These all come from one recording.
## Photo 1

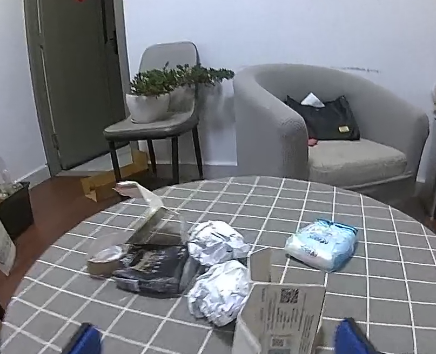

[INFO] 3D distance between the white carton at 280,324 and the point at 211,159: 1.80 metres
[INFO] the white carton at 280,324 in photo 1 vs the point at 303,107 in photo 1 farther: The point at 303,107 in photo 1
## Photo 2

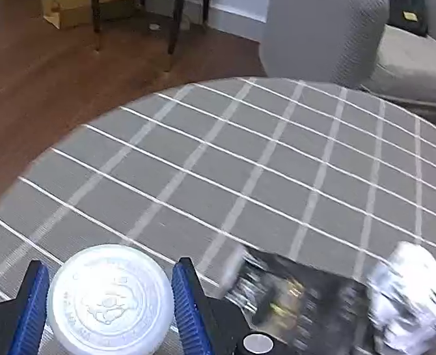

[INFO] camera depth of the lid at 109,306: 0.11 metres
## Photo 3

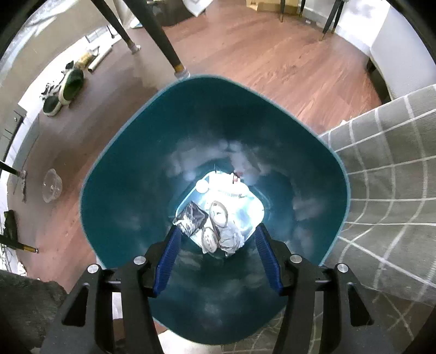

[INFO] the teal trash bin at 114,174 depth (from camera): 0.17 metres
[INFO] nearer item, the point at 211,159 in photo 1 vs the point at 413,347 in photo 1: The point at 413,347 in photo 1
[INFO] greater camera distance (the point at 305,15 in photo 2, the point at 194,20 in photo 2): The point at 194,20 in photo 2
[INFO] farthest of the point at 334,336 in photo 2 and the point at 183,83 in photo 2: The point at 183,83 in photo 2
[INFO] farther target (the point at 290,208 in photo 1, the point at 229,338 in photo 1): The point at 290,208 in photo 1
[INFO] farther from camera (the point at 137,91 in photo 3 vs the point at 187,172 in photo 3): The point at 137,91 in photo 3
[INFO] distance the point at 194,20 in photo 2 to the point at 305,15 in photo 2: 0.86 metres
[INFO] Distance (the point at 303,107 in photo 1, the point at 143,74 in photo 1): 0.76 metres
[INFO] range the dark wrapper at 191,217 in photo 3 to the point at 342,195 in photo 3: 0.32 metres
